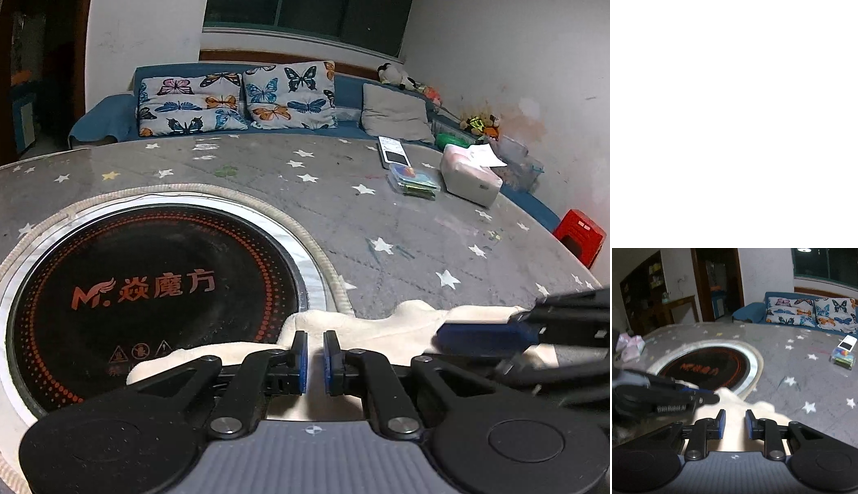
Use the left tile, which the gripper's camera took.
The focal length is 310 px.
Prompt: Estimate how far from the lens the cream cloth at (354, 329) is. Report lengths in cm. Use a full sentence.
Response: The distance between the lens and the cream cloth at (354, 329) is 17.3cm.

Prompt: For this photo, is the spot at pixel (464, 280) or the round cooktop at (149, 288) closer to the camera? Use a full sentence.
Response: When the spot at pixel (464, 280) and the round cooktop at (149, 288) are compared by distance to the camera, the closer is the round cooktop at (149, 288).

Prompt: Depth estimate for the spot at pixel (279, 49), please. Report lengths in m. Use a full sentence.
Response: In this image, the depth of the spot at pixel (279, 49) is roughly 2.116m.

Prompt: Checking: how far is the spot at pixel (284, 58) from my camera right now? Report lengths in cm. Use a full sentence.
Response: Seen from the camera, the spot at pixel (284, 58) lies at a depth of 204.1cm.

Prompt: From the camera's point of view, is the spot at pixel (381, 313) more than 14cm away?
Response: yes

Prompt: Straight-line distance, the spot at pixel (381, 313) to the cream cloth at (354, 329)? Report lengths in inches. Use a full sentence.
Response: A string stretched from the spot at pixel (381, 313) to the cream cloth at (354, 329) would measure 1.7in.

